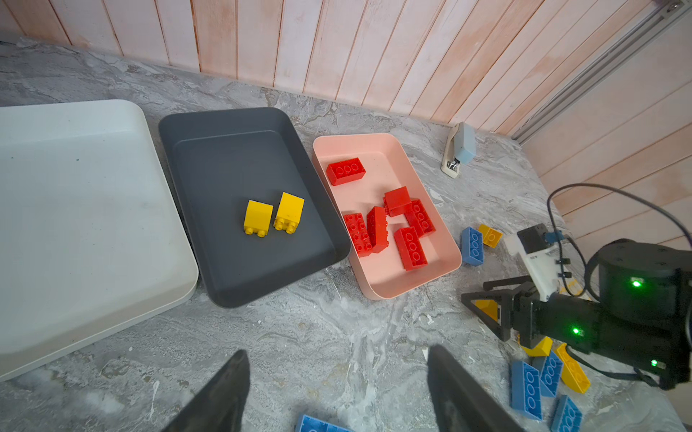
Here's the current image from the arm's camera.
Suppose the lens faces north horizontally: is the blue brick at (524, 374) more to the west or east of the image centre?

east

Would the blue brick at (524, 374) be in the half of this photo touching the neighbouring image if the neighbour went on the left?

no

